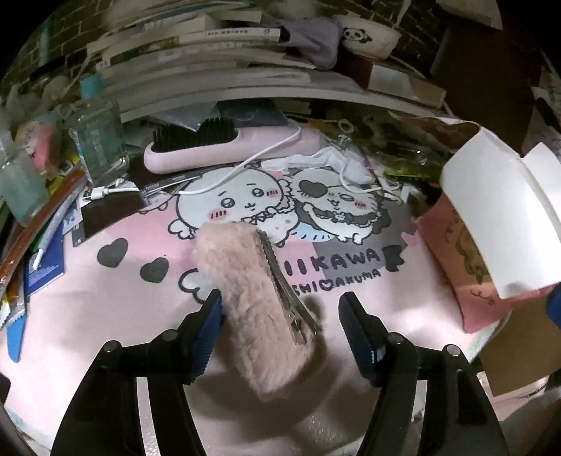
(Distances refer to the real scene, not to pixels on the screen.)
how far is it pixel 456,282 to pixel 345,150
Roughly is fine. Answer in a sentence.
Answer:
As the crow flies, pixel 456,282 to pixel 345,150 is 0.21 metres.
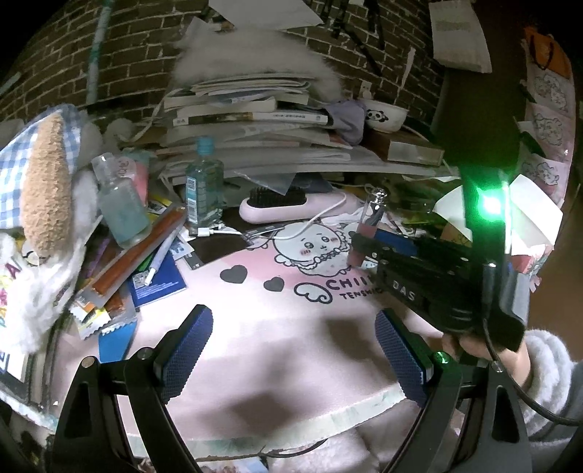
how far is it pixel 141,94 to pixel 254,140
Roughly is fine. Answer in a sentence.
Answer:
As the crow flies, pixel 141,94 to pixel 254,140 is 0.44 metres.
